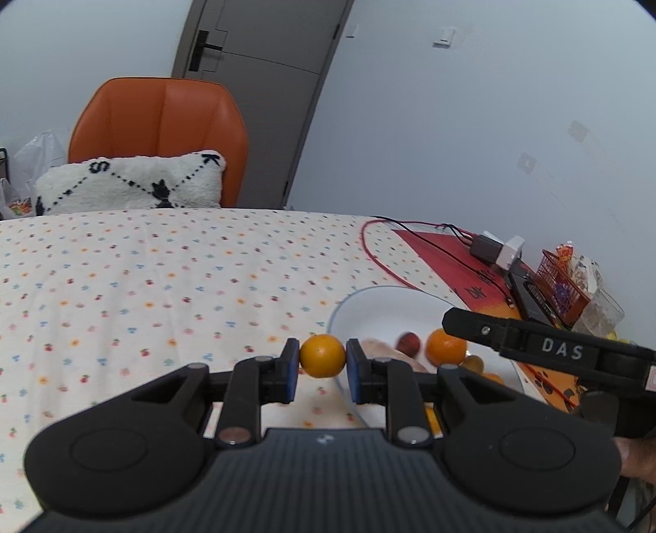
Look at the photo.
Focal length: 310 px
the small red basket at <562, 287> z-depth = 528 millimeters
the cushion at <131, 183> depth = 553 millimeters
proximity winner the orange chair at <160, 135> vs the white plate at <369, 304> = The white plate
distance camera to the spot at pixel <227, 172> = 730 millimeters
camera range to the spot at pixel <238, 405> = 73 millimeters
viewer distance to the spot at pixel <414, 104> = 1056 millimeters
